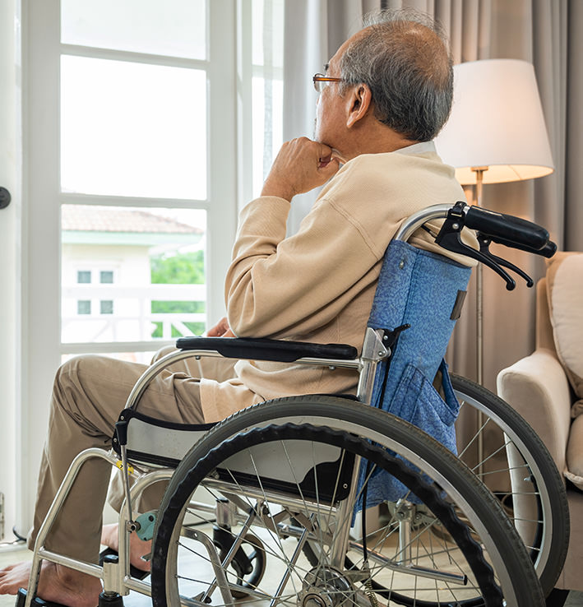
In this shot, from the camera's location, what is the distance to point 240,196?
2.07m

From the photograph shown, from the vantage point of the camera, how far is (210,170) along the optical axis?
2.08m

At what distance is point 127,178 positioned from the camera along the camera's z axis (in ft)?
6.64

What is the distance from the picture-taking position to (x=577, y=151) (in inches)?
89.1

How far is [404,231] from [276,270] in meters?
0.19

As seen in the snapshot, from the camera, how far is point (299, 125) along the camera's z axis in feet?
6.16

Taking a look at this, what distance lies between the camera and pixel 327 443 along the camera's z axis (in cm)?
80

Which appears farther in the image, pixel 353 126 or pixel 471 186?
pixel 471 186

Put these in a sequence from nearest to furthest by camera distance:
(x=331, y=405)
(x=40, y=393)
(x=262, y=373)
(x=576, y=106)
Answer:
(x=331, y=405) → (x=262, y=373) → (x=40, y=393) → (x=576, y=106)

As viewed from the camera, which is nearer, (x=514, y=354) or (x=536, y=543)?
(x=536, y=543)

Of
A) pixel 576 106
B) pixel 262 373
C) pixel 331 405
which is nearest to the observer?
pixel 331 405

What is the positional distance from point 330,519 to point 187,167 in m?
1.47

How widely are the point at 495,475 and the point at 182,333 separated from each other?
1.09 metres

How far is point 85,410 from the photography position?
44.0 inches

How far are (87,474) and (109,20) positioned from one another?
1.44 meters

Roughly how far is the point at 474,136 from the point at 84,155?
3.80 ft

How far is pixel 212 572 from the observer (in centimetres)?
161

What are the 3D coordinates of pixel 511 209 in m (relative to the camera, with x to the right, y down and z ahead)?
(0.74, -0.32, 2.20)

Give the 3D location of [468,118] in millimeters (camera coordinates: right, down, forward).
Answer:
(510, -535, 1874)

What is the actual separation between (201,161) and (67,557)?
1.32 meters

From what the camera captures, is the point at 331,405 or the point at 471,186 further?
the point at 471,186

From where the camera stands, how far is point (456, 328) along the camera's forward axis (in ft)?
6.81

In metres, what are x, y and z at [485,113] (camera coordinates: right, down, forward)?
(0.56, -0.55, 1.87)
